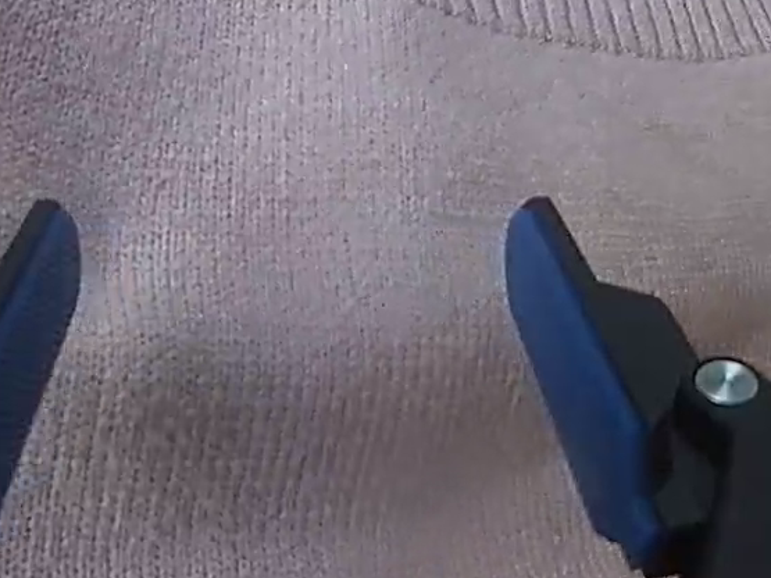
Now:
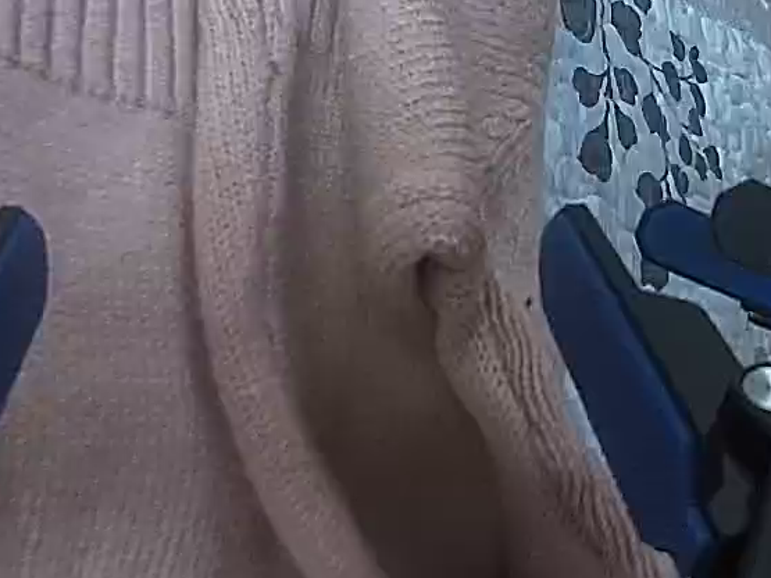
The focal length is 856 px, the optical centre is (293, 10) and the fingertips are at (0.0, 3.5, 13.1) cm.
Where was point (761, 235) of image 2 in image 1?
out of view
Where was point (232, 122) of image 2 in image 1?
[626, 43]
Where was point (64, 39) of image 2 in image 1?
out of view
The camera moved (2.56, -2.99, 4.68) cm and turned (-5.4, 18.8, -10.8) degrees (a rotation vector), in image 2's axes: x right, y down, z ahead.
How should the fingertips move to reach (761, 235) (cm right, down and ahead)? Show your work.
In image 1: out of view, so can't triangulate
Estimated depth: about 16.3 cm
Right of the camera: about 10.3 cm
Down from the camera: about 4.9 cm
From the fingertips = (right, down, depth) - fingertips = (10.3, 4.9, 16.3) - (0.0, 3.5, 13.1) = (10.3, 1.4, 3.2) cm
Would the fingertips close on that exact spot? no
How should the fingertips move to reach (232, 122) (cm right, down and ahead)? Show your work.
In image 1: (626, 43)
Lens distortion: significant, but it mostly cancels in the depth
Corrected for the turn = (626, 43) rotated by (5.4, -18.8, 10.8) degrees = (327, -5)
Shift in y = -5 - 122 = -127 px
Pixels from centre = -5 - 10 = -15 px
Depth = (focal length * move down - pixels from centre * move ahead) / shift = (856 * (-2.99) - (-15) * 4.68) / (-127) = (-2559.44 - (-70.2)) / (-127) = -2489.24 / (-127) = 19.6 cm
Right of the camera = (x - centre x) * depth / focal length = (232 - 293) * 19.6 / 856 = -1.4 cm
Down from the camera = (y - centre y) * depth / focal length = (122 - 10) * 19.6 / 856 = 2.6 cm
From the fingertips = (right, down, depth) - fingertips = (-1.4, 2.6, 19.6) - (0.0, 3.5, 13.1) = (-1.4, -0.9, 6.5) cm
Would the fingertips close on that exact spot? no
